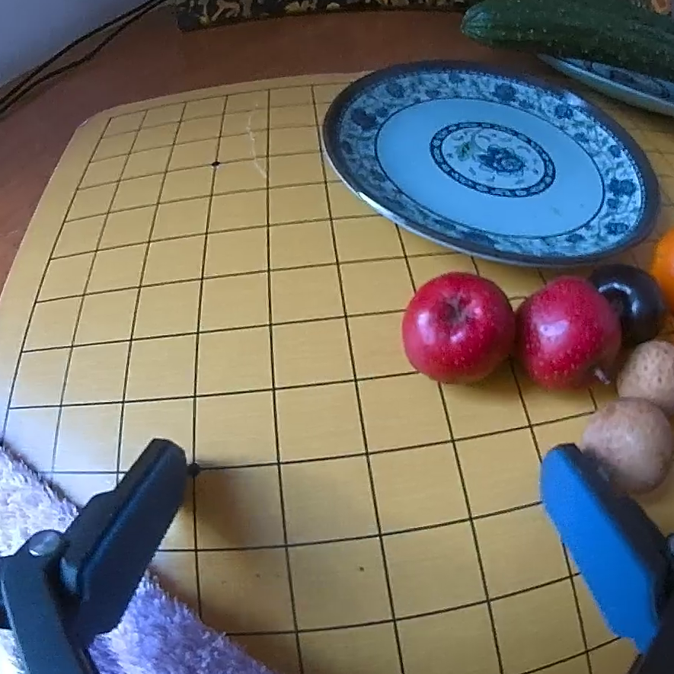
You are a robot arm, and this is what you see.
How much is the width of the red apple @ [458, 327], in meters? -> 0.029 m
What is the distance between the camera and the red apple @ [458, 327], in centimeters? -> 11.4 cm
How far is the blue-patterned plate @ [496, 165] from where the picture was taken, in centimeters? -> 18.7 cm
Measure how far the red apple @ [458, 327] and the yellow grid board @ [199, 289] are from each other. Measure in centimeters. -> 8.8 cm
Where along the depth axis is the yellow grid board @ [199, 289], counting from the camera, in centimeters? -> 15.2 cm
